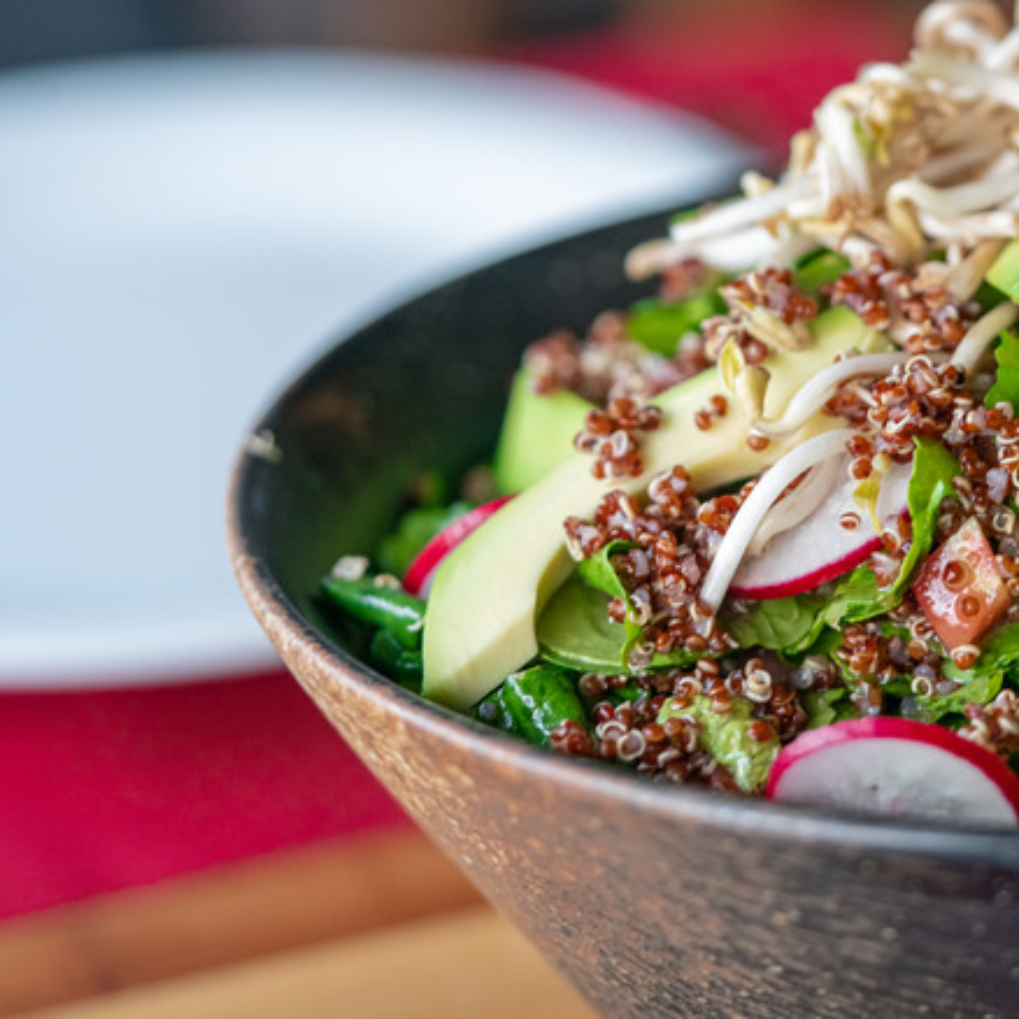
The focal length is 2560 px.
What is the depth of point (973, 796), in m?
0.329
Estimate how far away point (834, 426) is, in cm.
36.5
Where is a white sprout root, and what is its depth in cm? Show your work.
Pixel: (764, 508)
Opposite edges: (701, 599), (834, 429)
Apparent span = √((834 - 701)² + (599 - 429)²) = 216 px
Actual span ≈ 3.0 cm
Distance = focal length · actual span / apparent span = 2560 · 3.0 / 216 = 35.6 cm
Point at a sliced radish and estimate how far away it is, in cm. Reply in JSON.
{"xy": [899, 773], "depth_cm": 33.1}
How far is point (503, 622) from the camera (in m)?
0.358
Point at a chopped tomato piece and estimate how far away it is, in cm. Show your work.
Pixel: (962, 587)
Opposite edges: (957, 645), (968, 519)
Apparent span = √((968 - 957)² + (645 - 519)²) = 126 px
Actual span ≈ 1.7 cm
Distance = focal length · actual span / apparent span = 2560 · 1.7 / 126 = 34.5 cm
